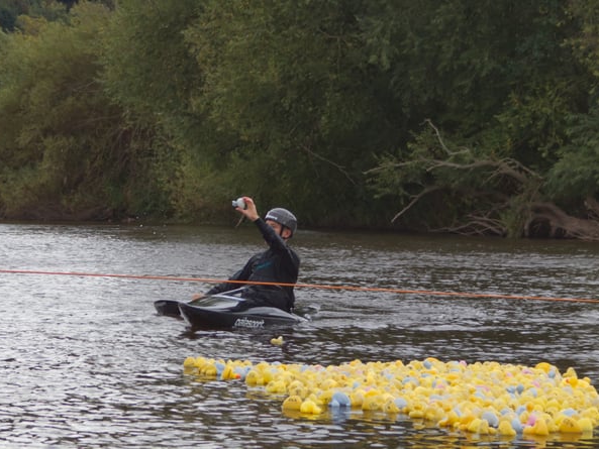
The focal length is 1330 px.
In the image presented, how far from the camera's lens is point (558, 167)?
37.4m

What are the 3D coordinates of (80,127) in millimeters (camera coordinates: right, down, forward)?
(-10012, -4429, 60813)

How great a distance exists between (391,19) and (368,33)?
2.78ft

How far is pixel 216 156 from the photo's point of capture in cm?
4806

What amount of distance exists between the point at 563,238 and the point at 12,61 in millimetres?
31562

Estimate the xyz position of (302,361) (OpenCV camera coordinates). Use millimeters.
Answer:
(29, 1335, 12914)

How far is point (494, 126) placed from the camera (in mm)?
41072

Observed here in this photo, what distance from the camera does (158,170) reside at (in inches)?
2272

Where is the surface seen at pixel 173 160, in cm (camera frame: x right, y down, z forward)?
(-545, -275, 5740)

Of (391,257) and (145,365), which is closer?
(145,365)

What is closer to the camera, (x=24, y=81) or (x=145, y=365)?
(x=145, y=365)

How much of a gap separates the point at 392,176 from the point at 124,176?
23.0 m

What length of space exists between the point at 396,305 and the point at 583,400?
8.64 metres

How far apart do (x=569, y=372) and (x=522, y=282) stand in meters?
11.5

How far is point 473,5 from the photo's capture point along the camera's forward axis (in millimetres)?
39798

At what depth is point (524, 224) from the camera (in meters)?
39.7

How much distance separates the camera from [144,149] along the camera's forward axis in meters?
61.0

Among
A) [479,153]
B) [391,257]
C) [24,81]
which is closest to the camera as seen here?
[391,257]

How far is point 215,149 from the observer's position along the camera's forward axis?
48061 millimetres

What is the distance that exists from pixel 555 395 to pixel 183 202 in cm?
4438

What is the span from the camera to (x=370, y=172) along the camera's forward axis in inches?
1610

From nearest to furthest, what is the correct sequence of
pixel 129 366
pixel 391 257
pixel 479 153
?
pixel 129 366 < pixel 391 257 < pixel 479 153
